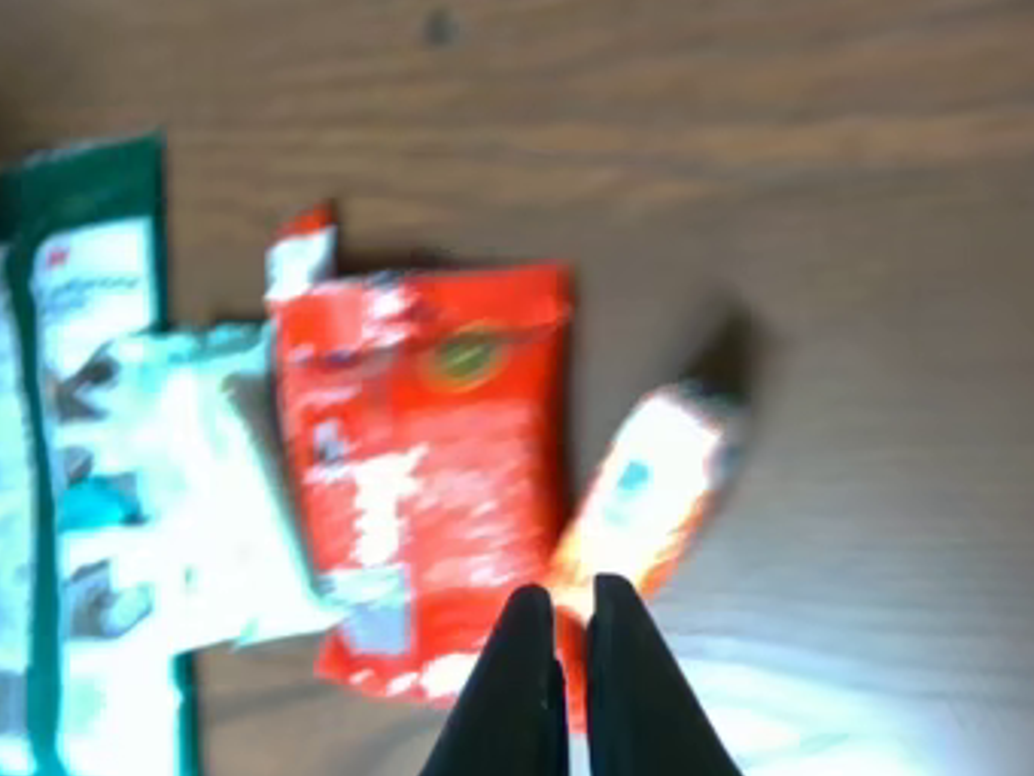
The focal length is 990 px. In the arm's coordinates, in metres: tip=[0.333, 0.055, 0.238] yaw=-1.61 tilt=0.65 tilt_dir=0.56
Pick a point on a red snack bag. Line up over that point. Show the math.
Red snack bag: pixel (418, 351)
Going straight down, the gripper lands at: (850, 481)
Offset right in the image ≈ -0.147 m
Offset up in the image ≈ 0.043 m
Image right, in the arm's axes = (cos(yaw), sin(yaw)) = (cos(-1.61), sin(-1.61)) = (-0.039, -0.999)
Image up, in the arm's axes = (-sin(yaw), cos(yaw)) = (0.999, -0.039)
Move = offset right × image right + offset up × image up = -0.147 × (-0.039, -0.999) + 0.043 × (0.999, -0.039) = (0.049, 0.145) m
New position = tip + move = (0.333, 0.055) + (0.049, 0.145) = (0.382, 0.200) m
Length of the move = √(0.049² + 0.145²) = 0.153 m
Already lined up (within 0.02 m)? 0.153 ≥ 0.02, so no
